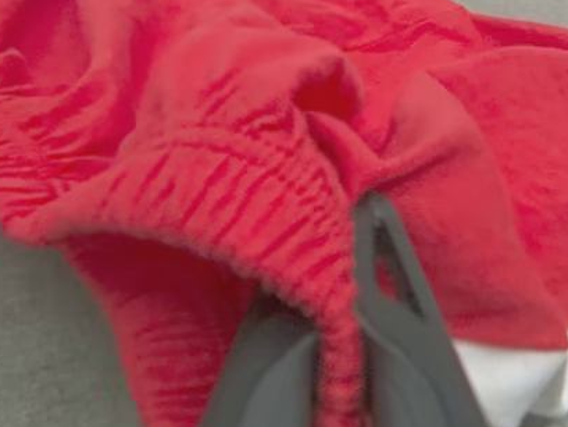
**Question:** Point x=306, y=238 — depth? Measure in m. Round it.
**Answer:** 0.09 m

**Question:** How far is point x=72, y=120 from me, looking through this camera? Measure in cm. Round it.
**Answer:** 17 cm

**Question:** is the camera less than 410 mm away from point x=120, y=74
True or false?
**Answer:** True

